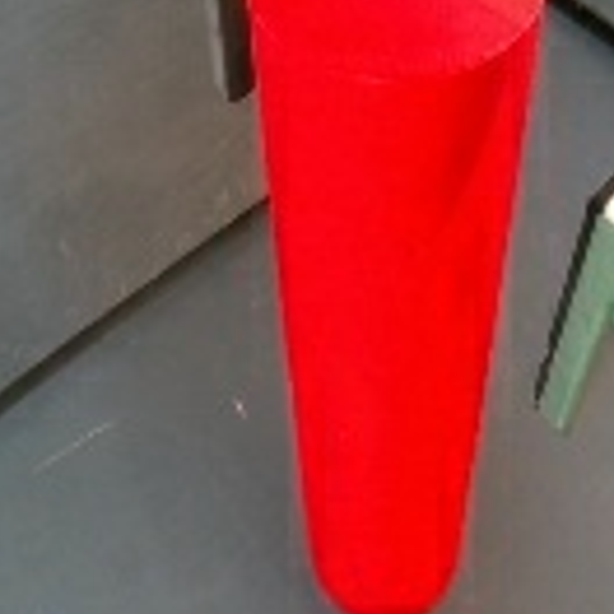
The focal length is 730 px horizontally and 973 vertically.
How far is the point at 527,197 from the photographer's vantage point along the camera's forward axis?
0.304 m

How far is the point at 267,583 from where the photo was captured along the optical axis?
22.7cm

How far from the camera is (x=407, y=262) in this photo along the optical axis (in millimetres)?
128

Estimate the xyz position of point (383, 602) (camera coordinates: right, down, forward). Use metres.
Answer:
(0.022, 0.064, 0.206)

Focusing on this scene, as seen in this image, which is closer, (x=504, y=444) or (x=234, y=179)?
(x=504, y=444)

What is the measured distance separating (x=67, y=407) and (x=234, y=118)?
0.106 m

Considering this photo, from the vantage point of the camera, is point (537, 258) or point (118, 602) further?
point (537, 258)

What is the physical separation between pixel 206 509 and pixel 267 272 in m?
0.081

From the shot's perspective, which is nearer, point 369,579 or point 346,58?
point 346,58

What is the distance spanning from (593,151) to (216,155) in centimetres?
16.3

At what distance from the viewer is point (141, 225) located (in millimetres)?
282

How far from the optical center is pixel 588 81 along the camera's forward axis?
0.340 meters

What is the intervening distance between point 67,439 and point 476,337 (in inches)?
6.50

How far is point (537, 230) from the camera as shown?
0.964 feet

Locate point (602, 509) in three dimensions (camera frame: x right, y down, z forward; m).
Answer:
(0.097, 0.050, 0.231)

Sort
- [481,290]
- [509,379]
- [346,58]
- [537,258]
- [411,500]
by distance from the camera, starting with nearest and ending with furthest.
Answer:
[346,58] < [481,290] < [411,500] < [509,379] < [537,258]

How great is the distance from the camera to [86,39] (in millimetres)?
273

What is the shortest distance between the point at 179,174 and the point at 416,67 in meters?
0.193

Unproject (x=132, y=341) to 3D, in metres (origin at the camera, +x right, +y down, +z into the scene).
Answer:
(-0.066, 0.010, 0.279)

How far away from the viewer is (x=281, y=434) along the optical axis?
0.833 ft

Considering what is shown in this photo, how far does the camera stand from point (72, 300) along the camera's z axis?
272 mm

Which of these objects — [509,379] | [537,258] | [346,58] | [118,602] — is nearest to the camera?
[346,58]

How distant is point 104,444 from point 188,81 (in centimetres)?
10.9
